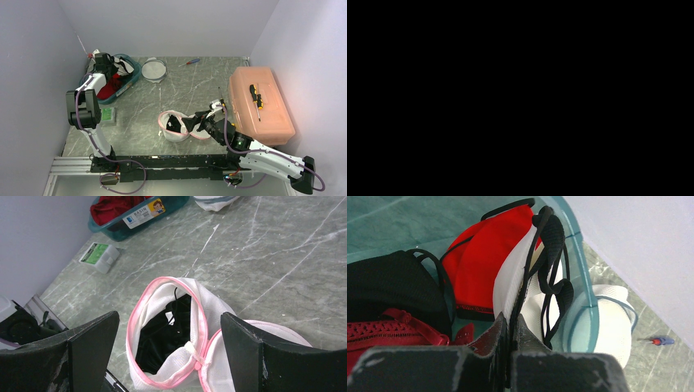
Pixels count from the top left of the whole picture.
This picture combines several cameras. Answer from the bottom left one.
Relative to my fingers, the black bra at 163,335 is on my left.
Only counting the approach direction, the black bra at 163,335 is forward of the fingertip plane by 6 cm.
